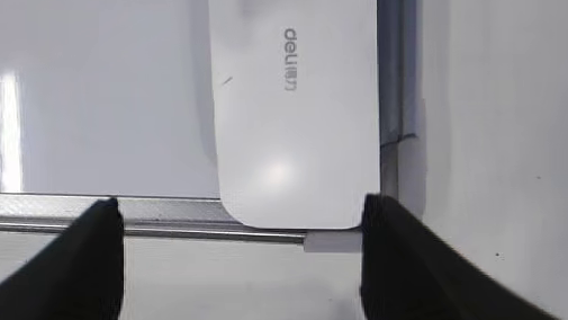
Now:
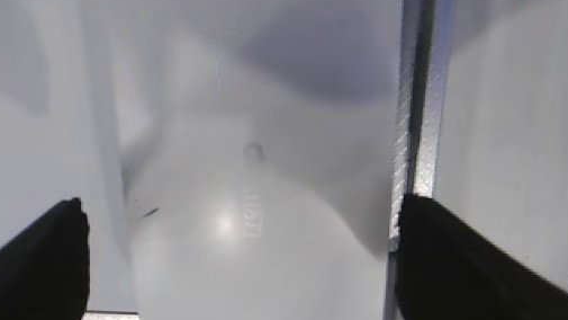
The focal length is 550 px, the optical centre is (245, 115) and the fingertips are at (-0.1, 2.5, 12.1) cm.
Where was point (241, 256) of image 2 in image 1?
[283, 105]
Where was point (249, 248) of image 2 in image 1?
[288, 99]
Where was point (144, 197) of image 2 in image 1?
[223, 70]
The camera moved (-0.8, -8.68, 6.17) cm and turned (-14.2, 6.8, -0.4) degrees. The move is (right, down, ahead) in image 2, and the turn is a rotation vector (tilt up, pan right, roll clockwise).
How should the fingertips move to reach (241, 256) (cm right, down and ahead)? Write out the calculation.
Match in image 1: (283, 105)
Lens distortion: small
Corrected for the turn = (283, 105) rotated by (14.2, -6.8, 0.4) degrees = (218, -35)
Parallax in y = -35 - 256 = -291 px
Pixels from centre = -35 - 115 = -150 px
Depth = (focal length × move down - pixels from centre × move ahead) / parallax = (550 × (-8.68) - (-150) × 6.17) / (-291) = (-4774 - (-925.5)) / (-291) = -3848.5 / (-291) = 13.2 cm
Right of the camera = (x - centre x) × depth / focal length = (241 - 245) × 13.2 / 550 = -0.1 cm
Down from the camera = (y - centre y) × depth / focal length = (256 - 115) × 13.2 / 550 = 3.4 cm
From the fingertips = (right, down, depth) - fingertips = (-0.1, 3.4, 13.2) - (-0.1, 2.5, 12.1) = (0.0, 0.9, 1.1) cm
Between the fingers? maybe
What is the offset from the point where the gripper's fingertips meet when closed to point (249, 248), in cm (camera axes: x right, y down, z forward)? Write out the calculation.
Match in image 1: (288, 99)
Lens distortion: small
Corrected for the turn = (288, 99) rotated by (14.2, -6.8, 0.4) degrees = (223, -41)
Parallax in y = -41 - 248 = -289 px
Pixels from centre = -41 - 115 = -156 px
Depth = (focal length × move down - pixels from centre × move ahead) / parallax = (550 × (-8.68) - (-156) × 6.17) / (-289) = (-4774 - (-962.52)) / (-289) = -3811.48 / (-289) = 13.2 cm
Right of the camera = (x - centre x) × depth / focal length = (249 - 245) × 13.2 / 550 = 0.1 cm
Down from the camera = (y - centre y) × depth / focal length = (248 - 115) × 13.2 / 550 = 3.2 cm
From the fingertips = (right, down, depth) - fingertips = (0.1, 3.2, 13.2) - (-0.1, 2.5, 12.1) = (0.2, 0.7, 1.1) cm
Between the fingers? maybe
